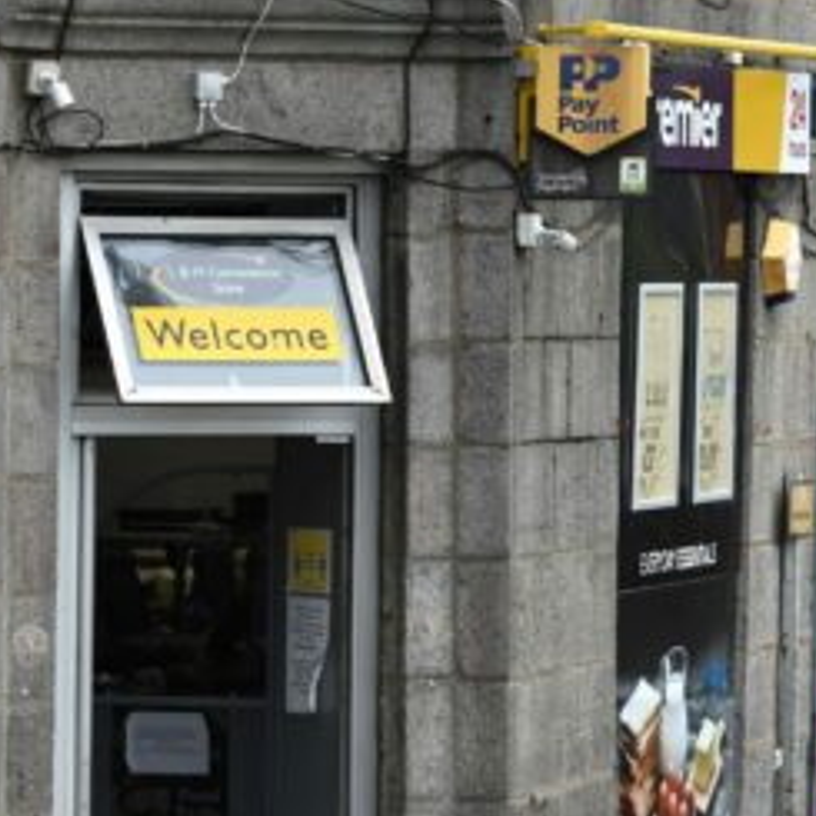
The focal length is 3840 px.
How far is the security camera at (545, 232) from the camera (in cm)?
1320.7
